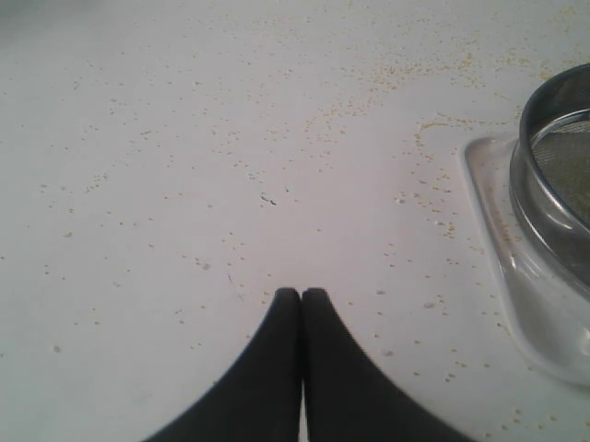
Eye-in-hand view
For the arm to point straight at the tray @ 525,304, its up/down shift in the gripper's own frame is 7 cm down.
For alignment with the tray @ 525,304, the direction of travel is right.
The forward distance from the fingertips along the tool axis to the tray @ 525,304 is 12 cm.
